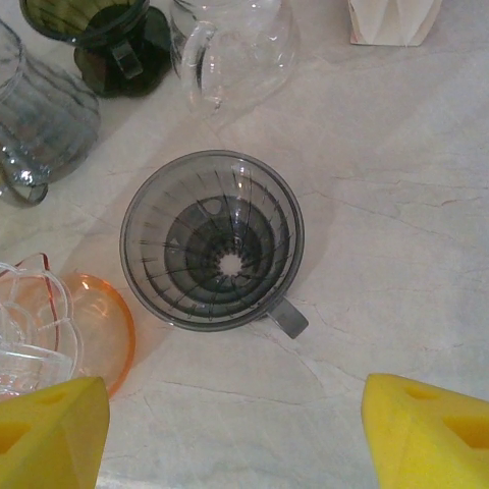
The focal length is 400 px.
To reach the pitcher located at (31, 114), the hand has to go left.
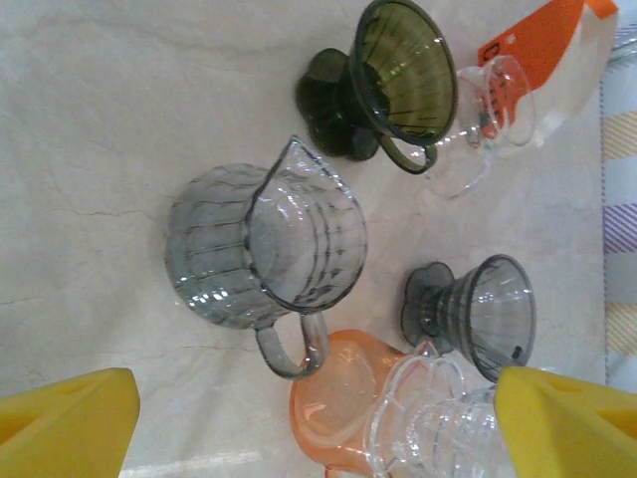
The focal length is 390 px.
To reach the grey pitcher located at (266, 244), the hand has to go left.
